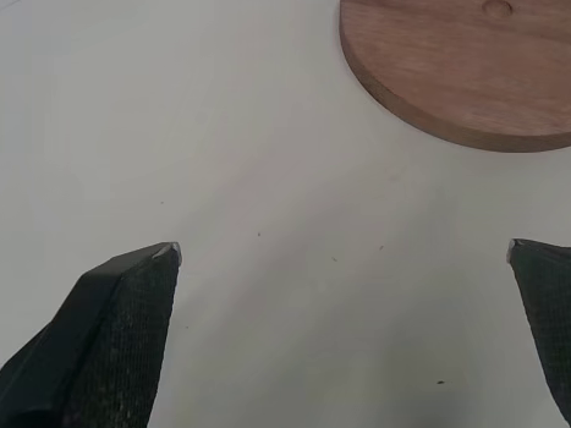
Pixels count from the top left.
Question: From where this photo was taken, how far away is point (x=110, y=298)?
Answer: 7.1 cm

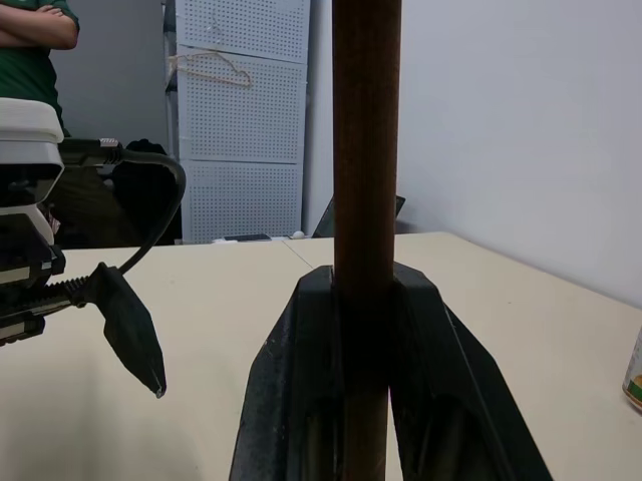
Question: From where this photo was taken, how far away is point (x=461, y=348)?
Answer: 6.5 cm

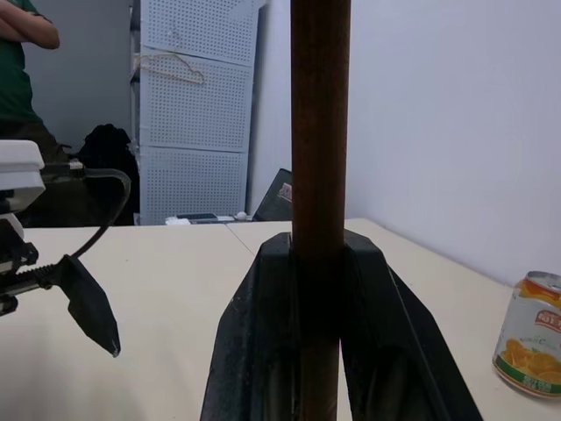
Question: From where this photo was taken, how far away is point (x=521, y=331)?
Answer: 36.1 cm

